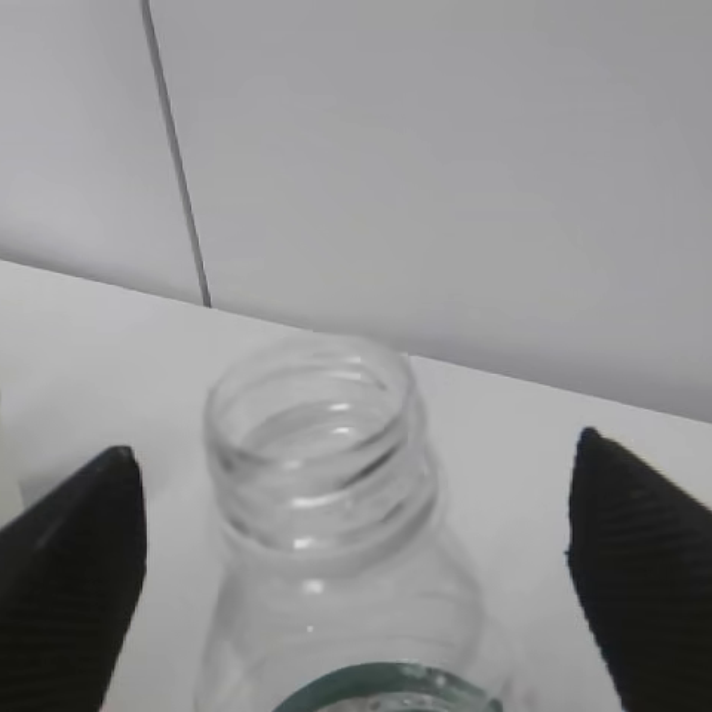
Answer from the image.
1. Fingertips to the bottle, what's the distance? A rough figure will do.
17 centimeters
